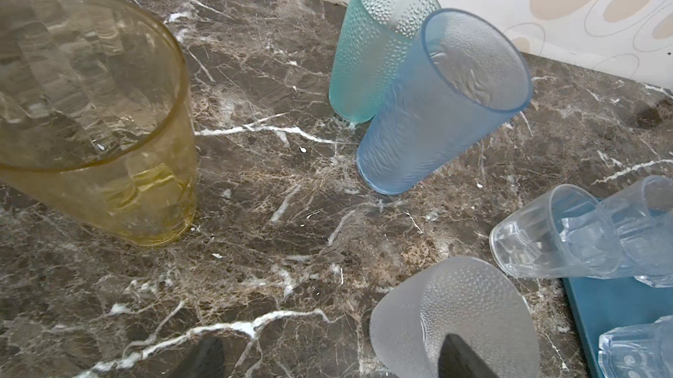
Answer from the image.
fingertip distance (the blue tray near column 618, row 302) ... 396 mm
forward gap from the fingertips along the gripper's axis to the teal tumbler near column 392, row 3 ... 248 mm
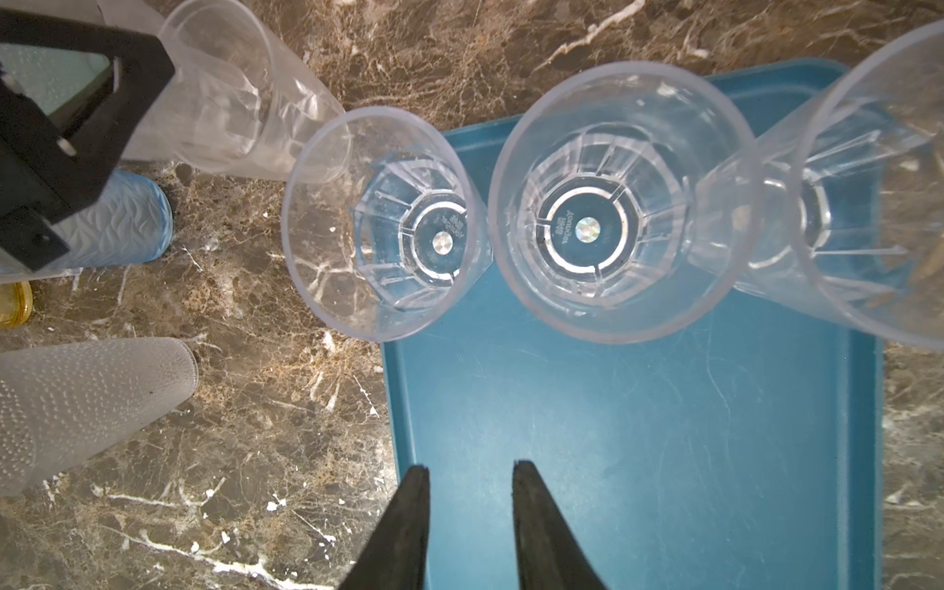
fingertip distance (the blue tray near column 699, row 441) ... 169 mm
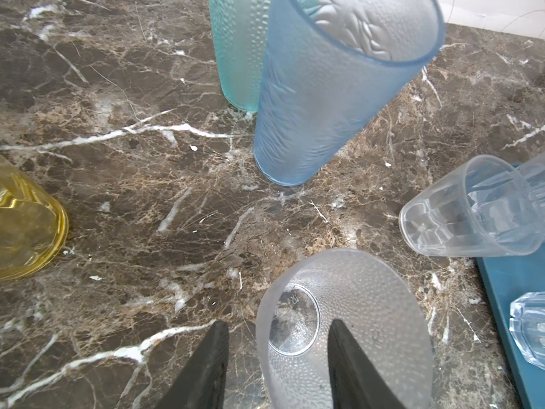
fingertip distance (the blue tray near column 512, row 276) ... 293 mm
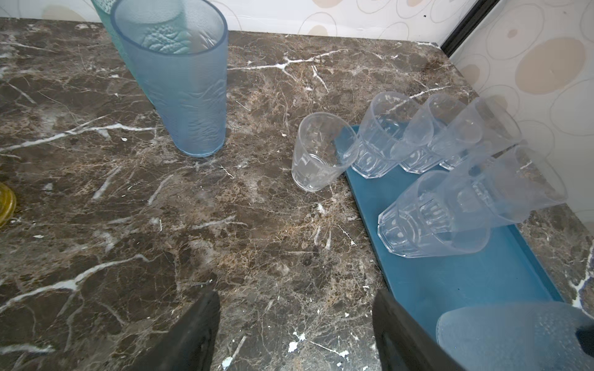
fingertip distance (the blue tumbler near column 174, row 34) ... 254 mm
